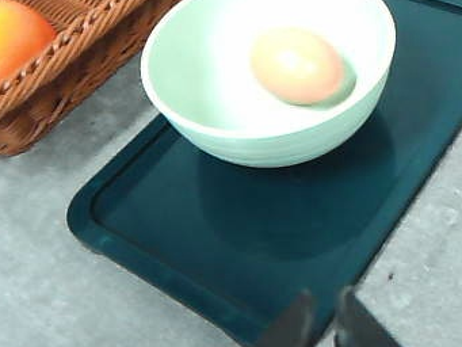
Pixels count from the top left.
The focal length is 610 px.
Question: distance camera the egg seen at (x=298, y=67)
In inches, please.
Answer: 13.4 inches

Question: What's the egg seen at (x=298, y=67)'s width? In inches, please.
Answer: 2.1 inches

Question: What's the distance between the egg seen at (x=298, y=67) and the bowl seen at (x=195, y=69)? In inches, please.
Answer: 2.4 inches

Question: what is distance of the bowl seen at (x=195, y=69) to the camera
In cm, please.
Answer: 35.5 centimeters

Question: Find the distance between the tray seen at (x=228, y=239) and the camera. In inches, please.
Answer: 12.6 inches

